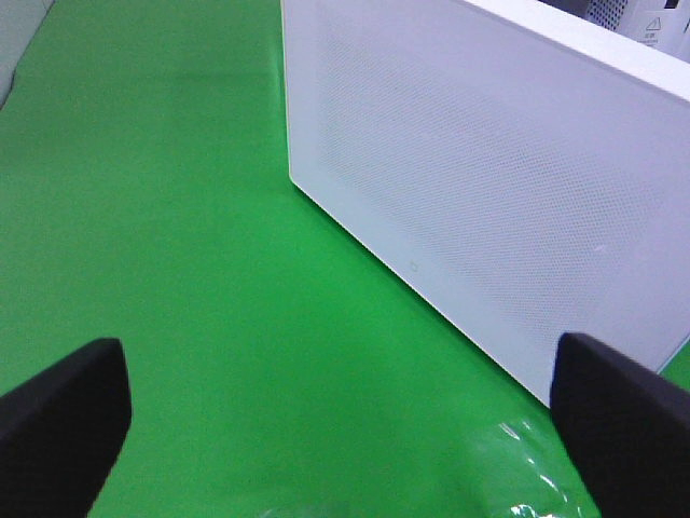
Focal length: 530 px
From where the picture was taken, the spot at pixel (385, 353) is about 41cm away.
From the lens, the spot at pixel (626, 312) is about 28cm away.
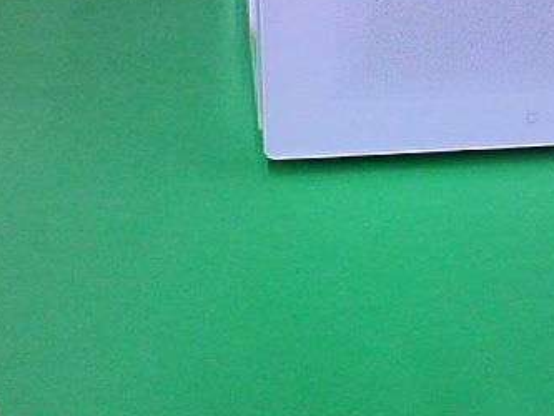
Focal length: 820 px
From where the picture was taken, the spot at pixel (84, 24) is about 64cm away.
From the lens, the spot at pixel (381, 104) is about 48cm away.
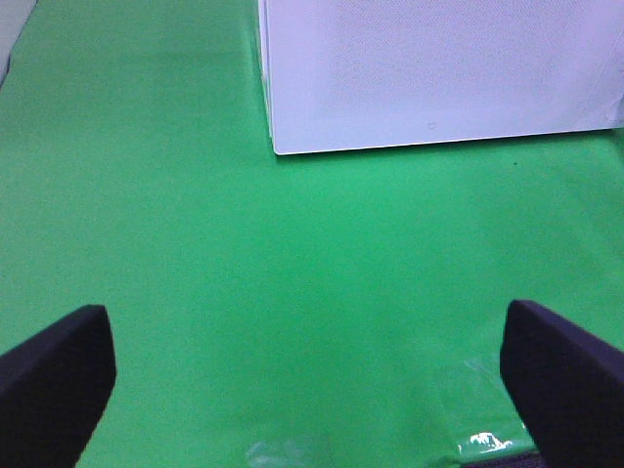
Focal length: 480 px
From where the picture was taken, the spot at pixel (557, 328) is about 10cm away.
From the lens, the spot at pixel (341, 427) is about 36cm away.
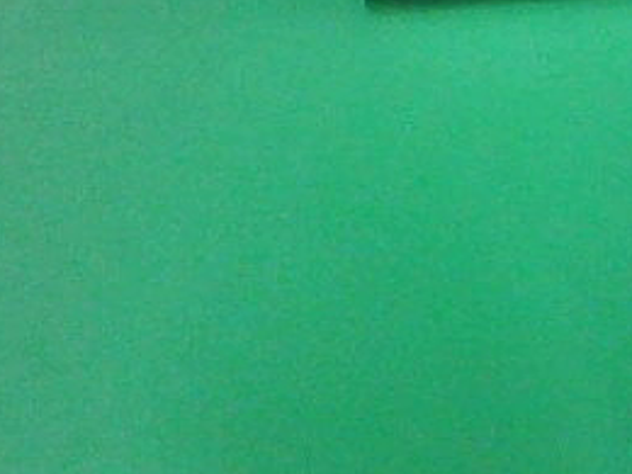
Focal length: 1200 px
From where the picture was taken, the spot at pixel (458, 334) is about 41cm away.
From the lens, the spot at pixel (241, 309) is about 43cm away.
